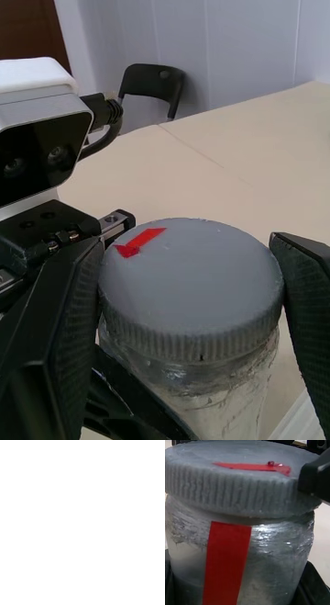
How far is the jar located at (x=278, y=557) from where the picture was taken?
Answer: 5.9 cm
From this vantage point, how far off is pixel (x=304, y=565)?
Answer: 6.9 cm
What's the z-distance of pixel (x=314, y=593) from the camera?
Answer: 6.7 cm
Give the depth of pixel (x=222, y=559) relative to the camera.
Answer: 5.6 cm
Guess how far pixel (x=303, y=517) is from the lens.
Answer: 6.2 cm
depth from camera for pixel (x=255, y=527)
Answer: 5.6 cm
